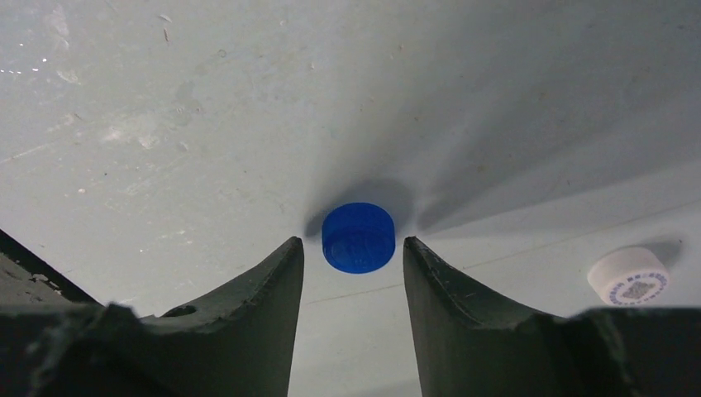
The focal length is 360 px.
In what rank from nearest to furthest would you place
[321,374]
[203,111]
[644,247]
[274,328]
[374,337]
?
[274,328]
[203,111]
[644,247]
[374,337]
[321,374]

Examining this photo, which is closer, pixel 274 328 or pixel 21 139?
pixel 274 328

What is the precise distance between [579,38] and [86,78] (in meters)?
0.15

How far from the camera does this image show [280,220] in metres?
0.15

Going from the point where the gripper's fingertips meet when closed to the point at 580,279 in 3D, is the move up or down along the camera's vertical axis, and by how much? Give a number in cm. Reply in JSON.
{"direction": "down", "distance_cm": 2.2}

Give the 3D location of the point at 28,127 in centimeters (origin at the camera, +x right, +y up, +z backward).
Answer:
(-11.0, 2.4, -11.9)

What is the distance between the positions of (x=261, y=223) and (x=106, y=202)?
61 mm

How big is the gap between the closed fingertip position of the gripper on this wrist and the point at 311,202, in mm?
24

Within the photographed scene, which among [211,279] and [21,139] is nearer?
[21,139]

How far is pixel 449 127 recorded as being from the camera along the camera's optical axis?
4.84 inches

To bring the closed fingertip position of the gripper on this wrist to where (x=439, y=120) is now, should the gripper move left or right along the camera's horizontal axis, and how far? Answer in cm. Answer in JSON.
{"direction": "right", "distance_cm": 3.0}

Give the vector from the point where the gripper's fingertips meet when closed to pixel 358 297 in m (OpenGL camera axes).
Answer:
(0.003, -0.032, -0.032)

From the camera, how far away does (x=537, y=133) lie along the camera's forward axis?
0.12 m

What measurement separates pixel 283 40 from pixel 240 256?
9.7 cm

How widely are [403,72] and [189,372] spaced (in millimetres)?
96

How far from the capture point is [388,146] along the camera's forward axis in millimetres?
127

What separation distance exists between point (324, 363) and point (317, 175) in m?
0.14

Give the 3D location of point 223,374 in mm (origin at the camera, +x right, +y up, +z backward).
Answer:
(-23, -31, -62)

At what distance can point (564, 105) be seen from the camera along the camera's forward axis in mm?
119

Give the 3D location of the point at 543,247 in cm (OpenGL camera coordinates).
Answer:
(8.7, -2.2, -16.1)

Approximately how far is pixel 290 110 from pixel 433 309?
0.08 meters

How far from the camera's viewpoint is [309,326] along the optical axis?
19.6cm

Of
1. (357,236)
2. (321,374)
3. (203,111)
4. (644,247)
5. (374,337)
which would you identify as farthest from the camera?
(321,374)

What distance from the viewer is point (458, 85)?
114mm

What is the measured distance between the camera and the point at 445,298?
0.08 meters

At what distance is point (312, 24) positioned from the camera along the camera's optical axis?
0.333 ft

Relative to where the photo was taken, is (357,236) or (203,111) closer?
(203,111)
